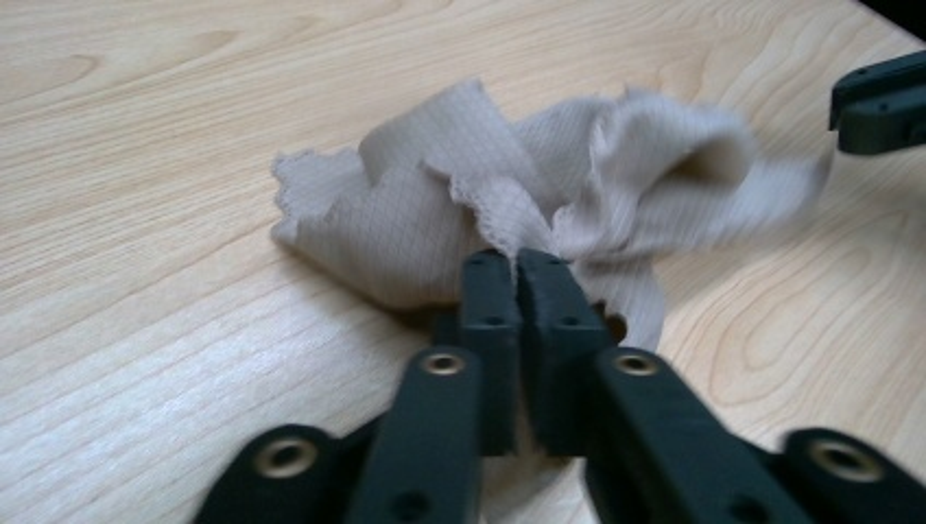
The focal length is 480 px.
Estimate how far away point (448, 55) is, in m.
0.221
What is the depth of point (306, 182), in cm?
16.2
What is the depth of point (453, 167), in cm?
12.4
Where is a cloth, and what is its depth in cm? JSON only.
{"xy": [608, 182], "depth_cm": 15.0}
